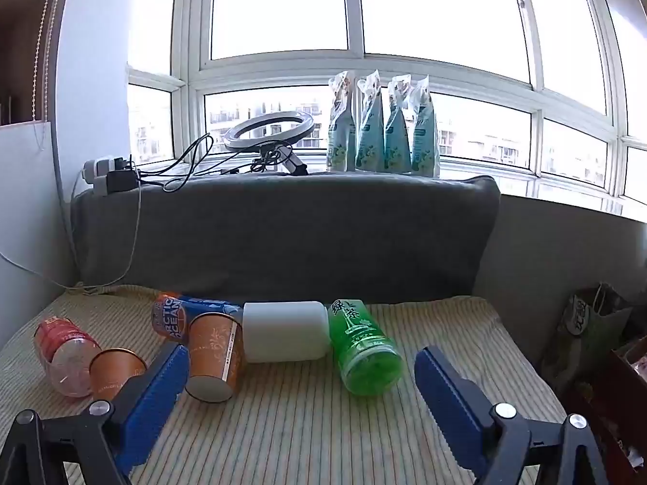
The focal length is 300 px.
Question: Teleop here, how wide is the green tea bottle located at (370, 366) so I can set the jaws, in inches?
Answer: Maybe 2.2 in.

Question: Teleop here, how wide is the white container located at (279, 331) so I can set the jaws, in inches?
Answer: Maybe 3.8 in.

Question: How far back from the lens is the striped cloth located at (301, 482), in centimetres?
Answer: Its depth is about 20.3 cm.

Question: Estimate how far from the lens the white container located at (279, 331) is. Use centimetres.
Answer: Depth: 32.4 cm.

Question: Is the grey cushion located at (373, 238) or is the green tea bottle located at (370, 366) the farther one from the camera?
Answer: The grey cushion lies farther out.

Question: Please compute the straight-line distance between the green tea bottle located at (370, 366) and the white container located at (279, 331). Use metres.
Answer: Approximately 0.107 m.

